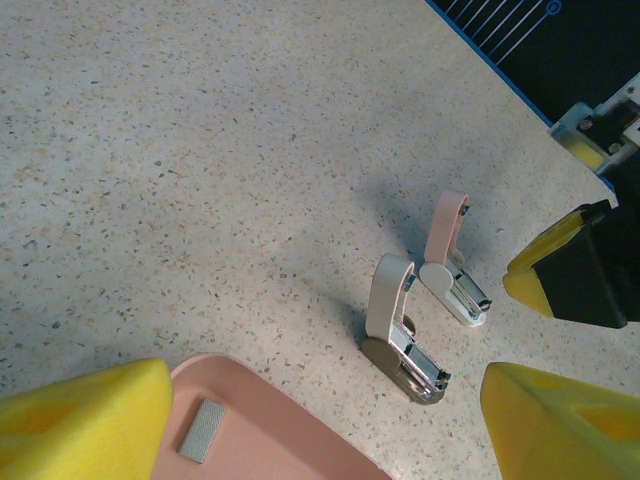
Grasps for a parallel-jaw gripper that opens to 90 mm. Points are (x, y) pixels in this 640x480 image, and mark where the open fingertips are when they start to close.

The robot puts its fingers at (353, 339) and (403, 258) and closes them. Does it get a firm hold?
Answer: Yes

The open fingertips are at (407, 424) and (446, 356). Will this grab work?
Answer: No

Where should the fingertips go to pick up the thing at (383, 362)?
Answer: [[375, 379], [416, 312]]

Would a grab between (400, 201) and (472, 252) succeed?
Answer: Yes

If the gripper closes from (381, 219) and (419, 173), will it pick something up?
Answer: No

